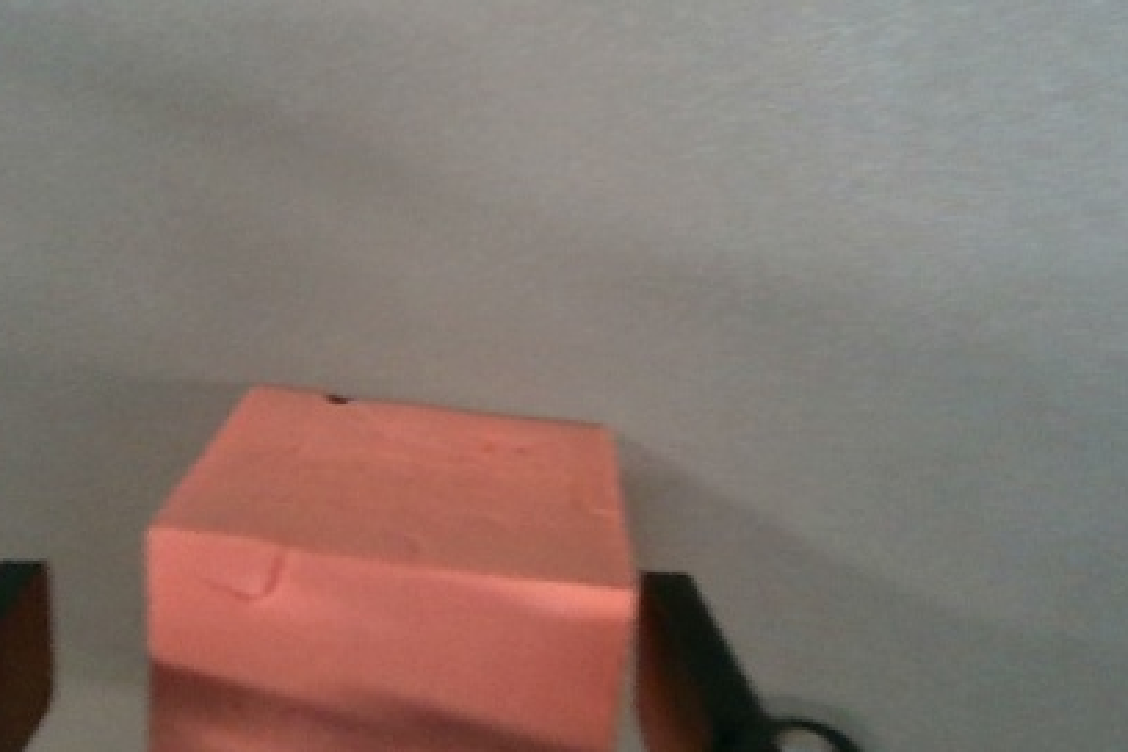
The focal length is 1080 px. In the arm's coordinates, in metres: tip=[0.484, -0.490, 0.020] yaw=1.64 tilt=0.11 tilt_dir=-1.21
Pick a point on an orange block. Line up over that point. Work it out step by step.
Orange block: pixel (380, 651)
Where the gripper would land: (345, 638)
Offset right in the picture ≈ 0.010 m
Offset up in the picture ≈ 0.014 m
Picture right, in the arm's axes = (cos(yaw), sin(yaw)) = (cos(1.64), sin(1.64)) = (-0.069, 0.998)
Picture up, in the arm's axes = (-sin(yaw), cos(yaw)) = (-0.998, -0.069)
Move = offset right × picture right + offset up × picture up = 0.010 × (-0.069, 0.998) + 0.014 × (-0.998, -0.069) = (-0.015, 0.009) m
Goal = tip + move = (0.484, -0.490) + (-0.015, 0.009) = (0.469, -0.481) m
Length of the move = √((-0.015)² + 0.009²) = 0.017 m
Lined up before moving (within 0.02 m)? 0.017 < 0.02, so yes
